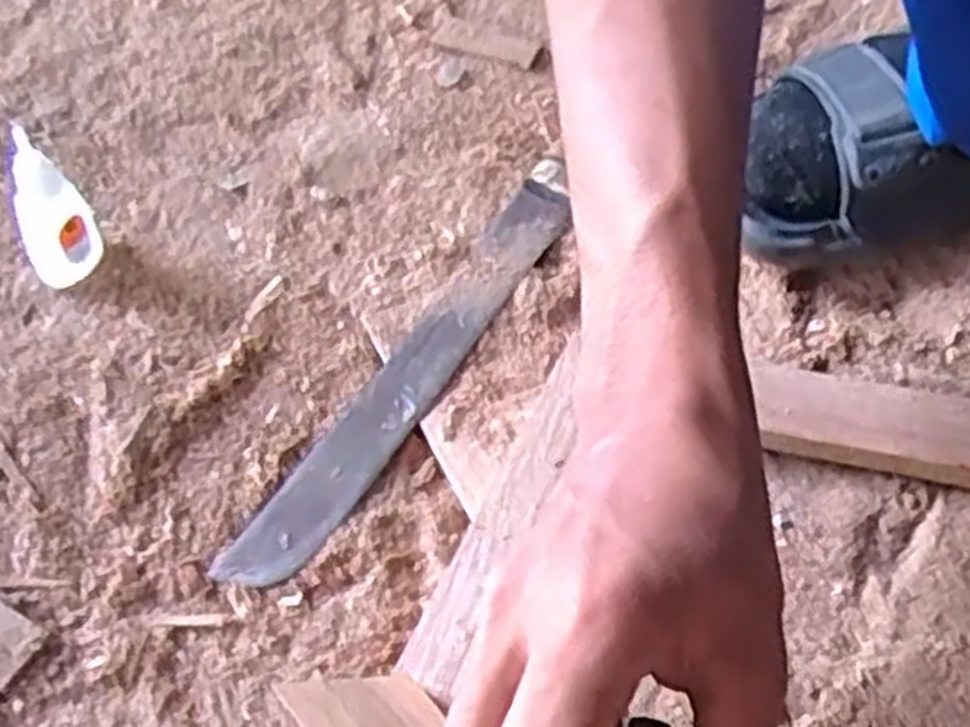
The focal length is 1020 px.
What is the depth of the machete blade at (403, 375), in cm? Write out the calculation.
Opposite edges: (564, 194), (243, 586)
Real size ~ 22.0 cm
Size in pixels = sqrt((564 - 243)**2 + (586 - 194)**2) = 507 px
Distance from the camera = focal length * real size / size in pixels = 1020 * 22.0 / 507 = 44.3 cm
